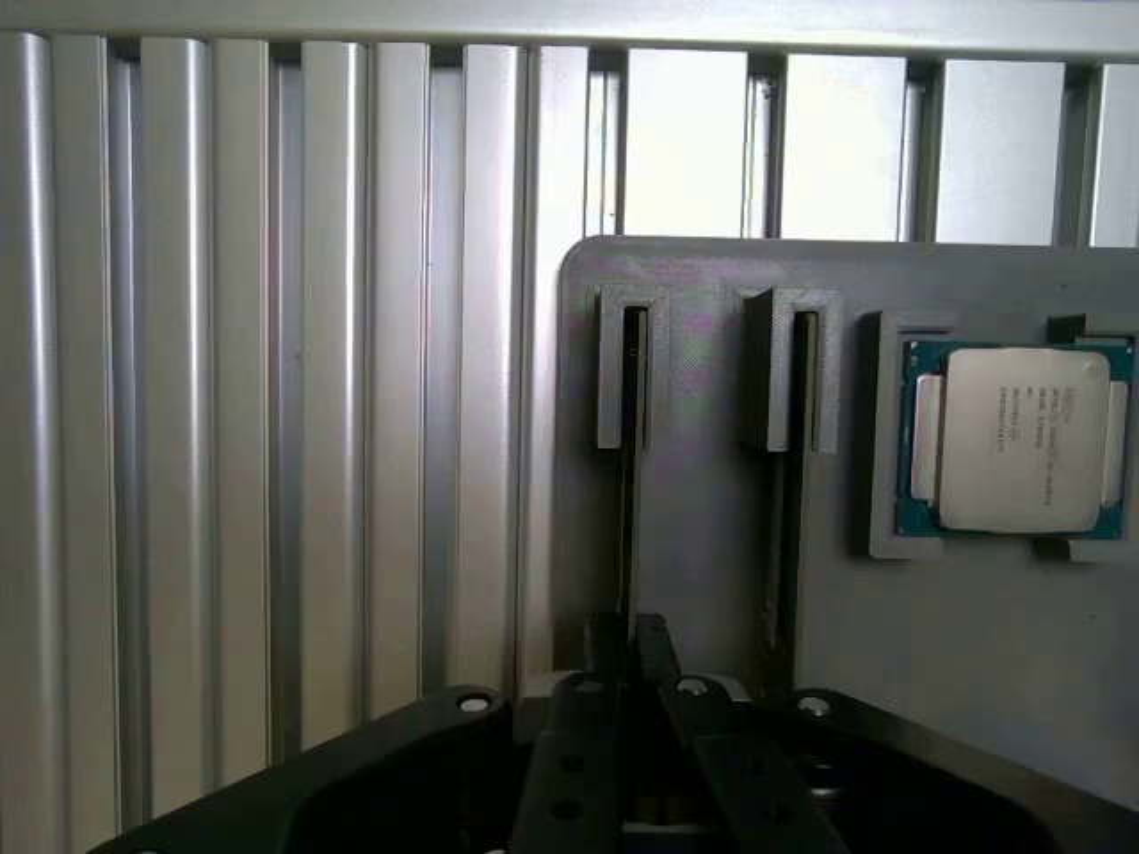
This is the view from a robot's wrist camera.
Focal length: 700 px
Input: How broad is the square silver processor chip?
A: 38 millimeters B: 54 millimeters C: 109 millimeters D: 77 millimeters
Output: A
